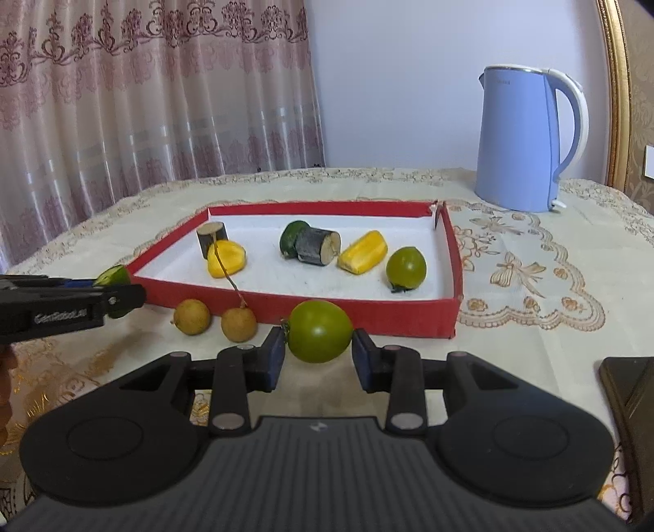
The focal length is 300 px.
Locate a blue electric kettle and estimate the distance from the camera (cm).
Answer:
(520, 139), 36.3 cm

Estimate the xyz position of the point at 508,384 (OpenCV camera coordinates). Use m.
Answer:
(0.050, 0.033, 0.063)

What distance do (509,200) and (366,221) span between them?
0.826 ft

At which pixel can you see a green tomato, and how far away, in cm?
(320, 330), 13.6 cm

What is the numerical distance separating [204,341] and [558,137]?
0.540 meters

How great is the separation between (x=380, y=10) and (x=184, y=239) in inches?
49.49

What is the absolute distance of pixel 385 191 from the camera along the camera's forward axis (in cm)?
51.1

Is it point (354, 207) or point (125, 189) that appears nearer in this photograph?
point (354, 207)

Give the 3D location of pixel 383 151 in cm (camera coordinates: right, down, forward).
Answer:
(29.1, -47.9, 127.7)

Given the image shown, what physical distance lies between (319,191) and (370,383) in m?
0.483

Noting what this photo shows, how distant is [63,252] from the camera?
45.6cm

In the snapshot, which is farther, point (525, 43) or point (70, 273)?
point (525, 43)

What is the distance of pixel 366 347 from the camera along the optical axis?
0.107m

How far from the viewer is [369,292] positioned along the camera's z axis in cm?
26.2

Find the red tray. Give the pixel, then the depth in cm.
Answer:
(367, 313), 20.3 cm

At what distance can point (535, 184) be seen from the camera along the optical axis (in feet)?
1.240

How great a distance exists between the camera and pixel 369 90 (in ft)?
3.862

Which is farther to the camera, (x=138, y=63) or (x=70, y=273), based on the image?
(x=138, y=63)

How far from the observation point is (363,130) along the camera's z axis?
4.202ft

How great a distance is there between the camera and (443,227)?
31.5cm
